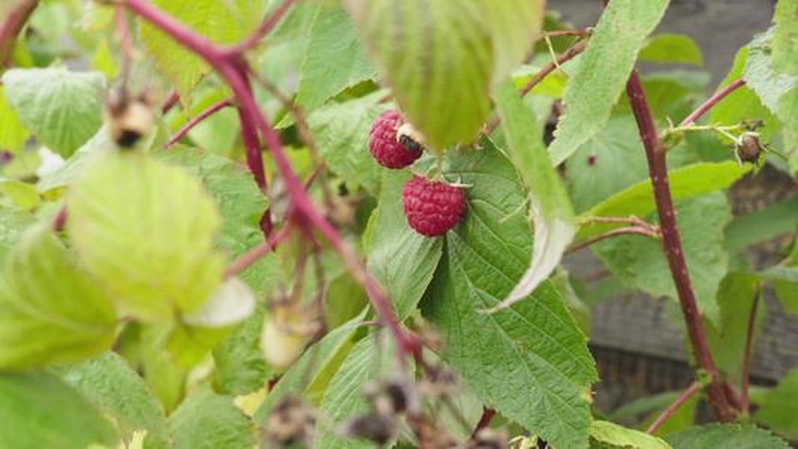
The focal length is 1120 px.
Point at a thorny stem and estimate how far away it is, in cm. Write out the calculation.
Pixel: (674, 244)
Opposite edges: (632, 74), (722, 421)
Size in pixels = sqrt((722 - 632)^2 + (421 - 74)^2) = 358 px
Physical size: about 13.6 cm
Distance = focal length * physical size / size in pixels = 1120 * 13.6 / 358 = 42.5 cm
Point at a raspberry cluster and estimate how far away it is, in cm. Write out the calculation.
Pixel: (416, 190)
Opposite edges: (378, 117), (448, 229)
Size in pixels = sqrt((448 - 378)^2 + (229 - 117)^2) = 132 px
Physical size: about 4.1 cm
Distance = focal length * physical size / size in pixels = 1120 * 4.1 / 132 = 34.8 cm
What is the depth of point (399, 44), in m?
0.244
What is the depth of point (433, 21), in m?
0.246
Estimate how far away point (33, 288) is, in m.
0.248
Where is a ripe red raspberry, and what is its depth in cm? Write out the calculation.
Pixel: (431, 205)
Opposite edges: (401, 196), (461, 214)
Size in pixels = sqrt((461 - 401)^2 + (214 - 196)^2) = 63 px
Physical size: about 1.9 cm
Distance = focal length * physical size / size in pixels = 1120 * 1.9 / 63 = 33.8 cm
